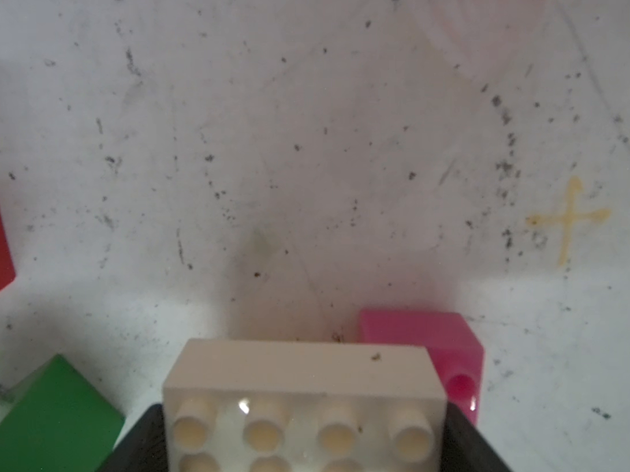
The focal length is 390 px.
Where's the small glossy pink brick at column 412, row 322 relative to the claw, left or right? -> right
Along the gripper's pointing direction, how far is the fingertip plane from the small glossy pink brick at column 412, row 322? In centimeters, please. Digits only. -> 3.0
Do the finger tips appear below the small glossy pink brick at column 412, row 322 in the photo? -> yes
